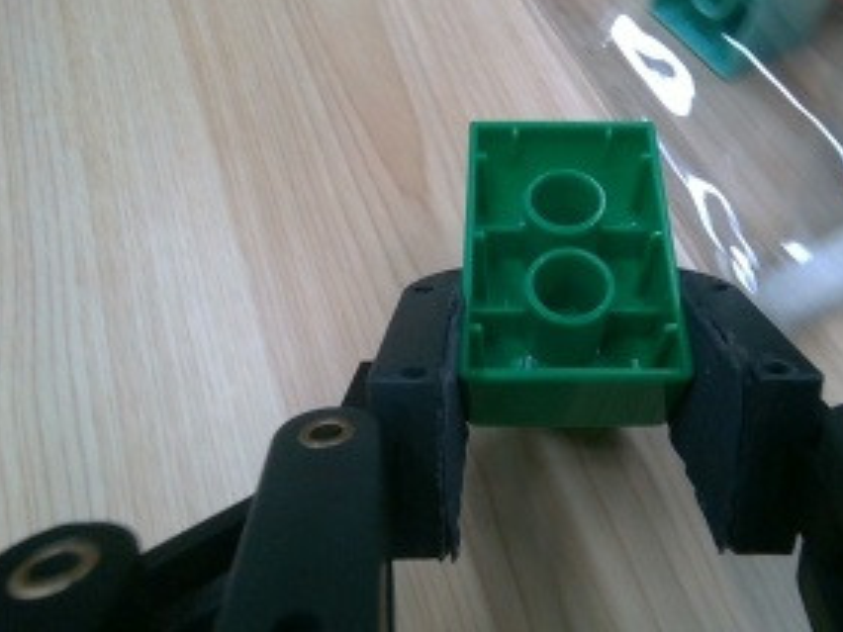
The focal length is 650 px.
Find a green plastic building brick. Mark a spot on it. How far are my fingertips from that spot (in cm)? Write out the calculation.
Where the fingertips would meet: at (563, 325), depth ~ 11.2 cm
Green plastic building brick: at (607, 336), depth ~ 8.7 cm
Ahead = object depth - fingertip depth = 8.7 - 11.2 = -2.5 cm
Right of the fingertips ~ 0.4 cm
Down from the fingertips ~ 0.0 cm
Total distance = sqrt(ahead**2 + right**2 + down**2) = sqrt((-2.5)**2 + 0.4**2 + 0.0**2) = 2.5 cm
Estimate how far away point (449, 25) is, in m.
0.168
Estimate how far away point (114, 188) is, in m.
0.138
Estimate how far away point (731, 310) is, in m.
0.082
